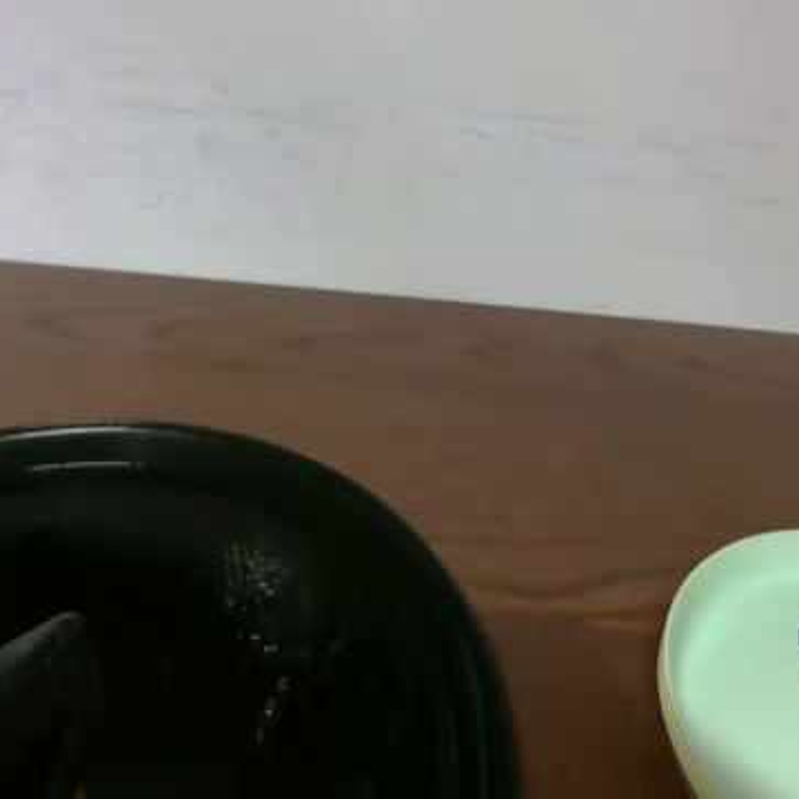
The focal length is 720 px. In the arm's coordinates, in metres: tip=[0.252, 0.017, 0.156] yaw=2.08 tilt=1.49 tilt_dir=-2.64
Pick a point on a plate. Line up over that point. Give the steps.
Plate: at (744, 720)
Going straight down, the gripper lands: below the picture
Error right in the picture ≈ 0.138 m
Error up in the picture ≈ 0.124 m
Picture right, in the arm's axes = (cos(yaw), sin(yaw)) = (cos(2.08), sin(2.08)) = (-0.487, 0.873)
Picture up, in the arm's axes = (-sin(yaw), cos(yaw)) = (-0.873, -0.487)
Move = error right * picture right + error up * picture up = 0.138 * (-0.487, 0.873) + 0.124 * (-0.873, -0.487) = (-0.175, 0.060) m
Target = tip + move = (0.252, 0.017) + (-0.175, 0.060) = (0.077, 0.077) m
Length of the move = sqrt((-0.175)^2 + 0.060^2) = 0.185 m
Lined up before the move (within 0.02 m)? 0.185 >= 0.02, so no
